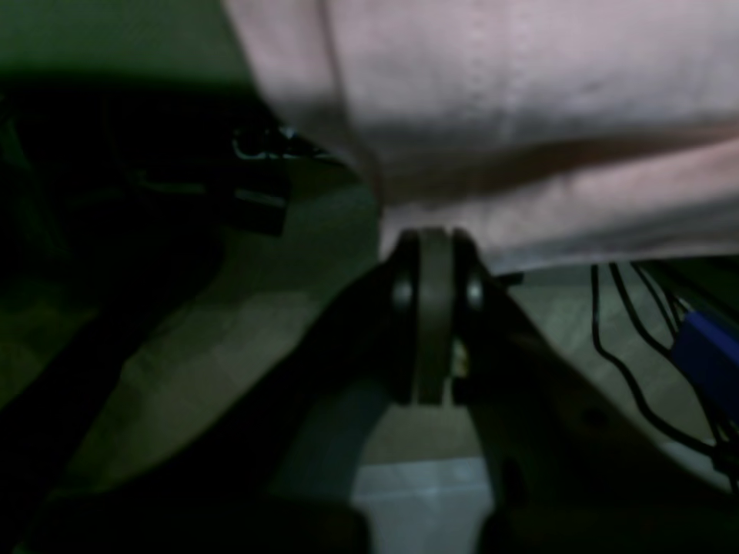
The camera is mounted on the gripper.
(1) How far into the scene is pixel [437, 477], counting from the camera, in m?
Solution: 1.324
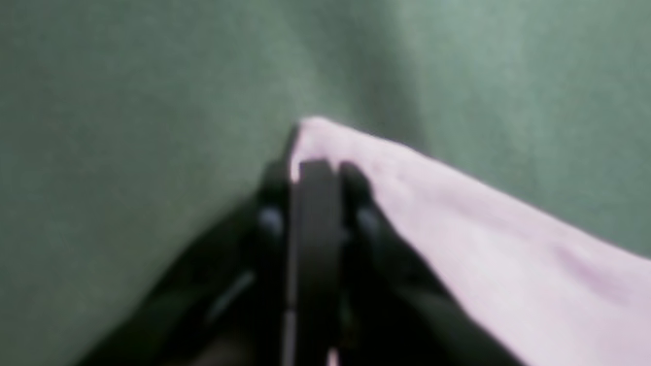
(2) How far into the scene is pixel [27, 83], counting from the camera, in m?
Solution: 0.104
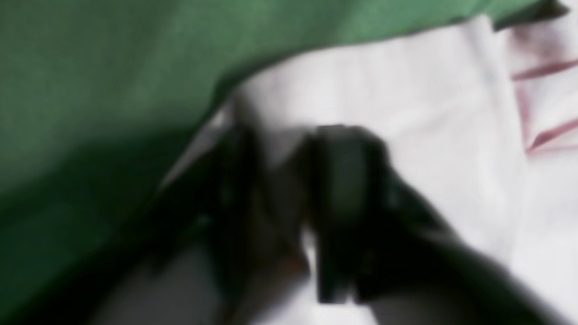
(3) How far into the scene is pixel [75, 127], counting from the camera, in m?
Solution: 0.106
